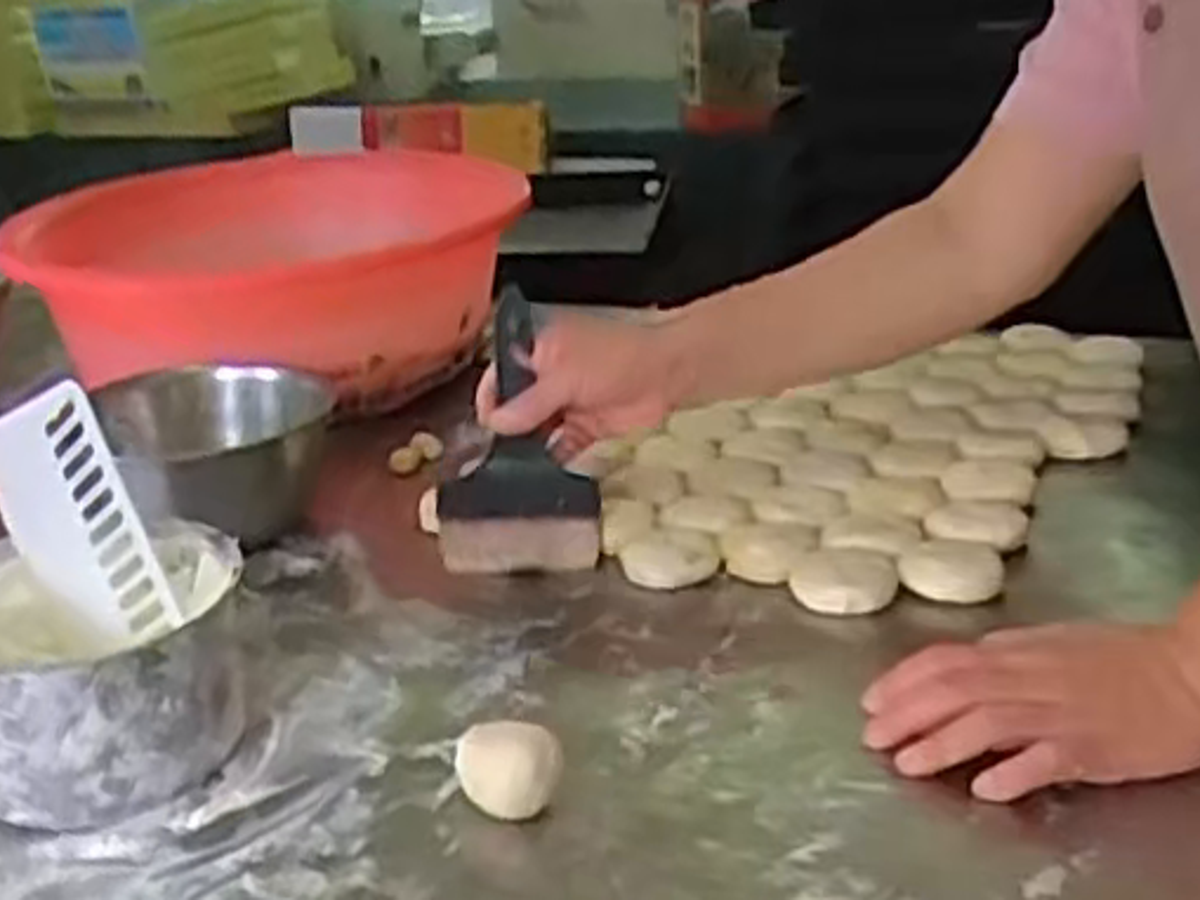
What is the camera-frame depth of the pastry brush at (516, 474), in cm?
87.8
